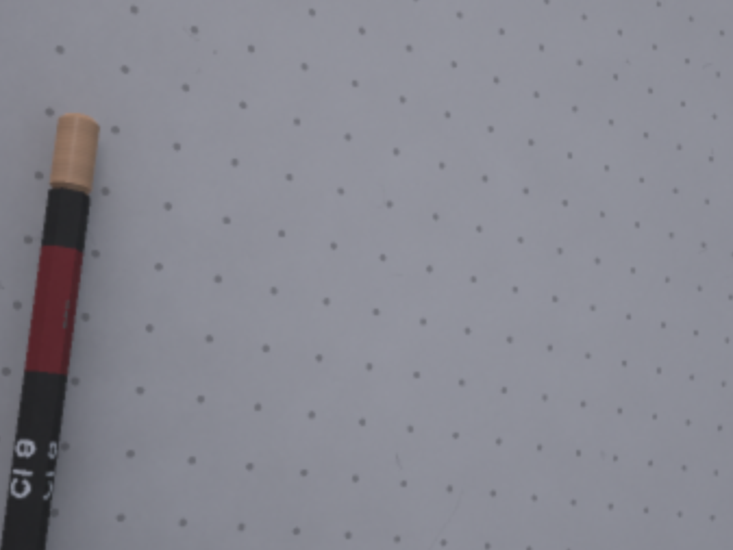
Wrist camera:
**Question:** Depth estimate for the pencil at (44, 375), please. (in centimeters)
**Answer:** The pencil at (44, 375) sits about 14.2cm away.

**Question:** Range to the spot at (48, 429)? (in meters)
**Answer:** About 0.142m from the camera.

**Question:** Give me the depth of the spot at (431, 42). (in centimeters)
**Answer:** Approximately 19.7cm.

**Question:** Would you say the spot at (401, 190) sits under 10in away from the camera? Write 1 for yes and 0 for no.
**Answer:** 1

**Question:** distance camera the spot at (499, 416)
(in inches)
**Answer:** The spot at (499, 416) sits about 7.6in away.

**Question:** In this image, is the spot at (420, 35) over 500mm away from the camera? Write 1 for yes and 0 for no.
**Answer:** 0

